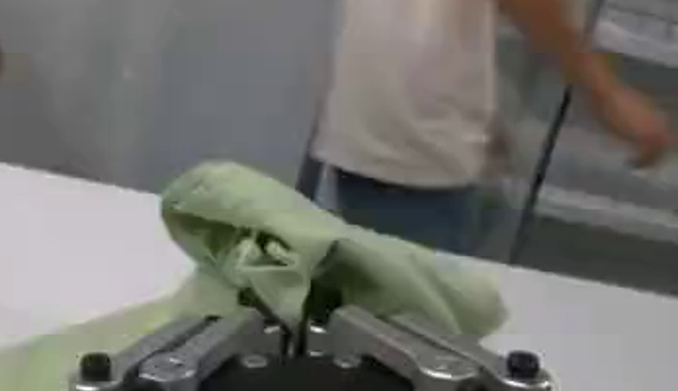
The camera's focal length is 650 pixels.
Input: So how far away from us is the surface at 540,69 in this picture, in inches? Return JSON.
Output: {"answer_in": 55.1}
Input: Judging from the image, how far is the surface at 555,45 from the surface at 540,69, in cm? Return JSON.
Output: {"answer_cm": 60.4}
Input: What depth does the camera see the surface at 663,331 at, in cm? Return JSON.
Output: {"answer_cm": 69.2}
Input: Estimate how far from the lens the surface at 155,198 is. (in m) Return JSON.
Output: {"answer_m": 0.636}
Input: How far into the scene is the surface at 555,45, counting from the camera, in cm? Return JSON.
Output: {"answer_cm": 82.1}
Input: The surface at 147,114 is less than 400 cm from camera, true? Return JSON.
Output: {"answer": true}
